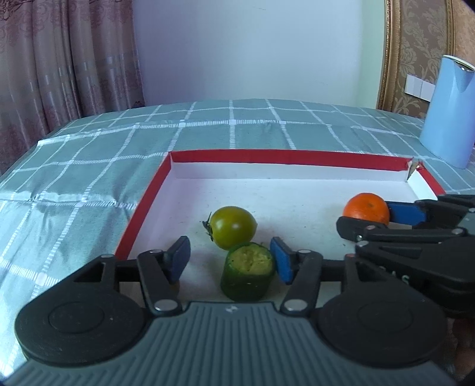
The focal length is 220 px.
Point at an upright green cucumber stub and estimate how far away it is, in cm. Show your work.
Position in the image: (248, 272)
Endpoints: (223, 266), (273, 279)
Apparent size = √((273 - 223)² + (279 - 266)²) = 52 px
Actual size ≈ 3.2 cm
Distance from the camera = focal length × actual size / apparent size = 220 × 3.2 / 52 = 13.5 cm
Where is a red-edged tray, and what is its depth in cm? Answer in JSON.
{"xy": [148, 196], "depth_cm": 18.9}
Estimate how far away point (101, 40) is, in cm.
76.5
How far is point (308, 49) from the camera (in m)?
0.816
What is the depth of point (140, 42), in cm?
94.4
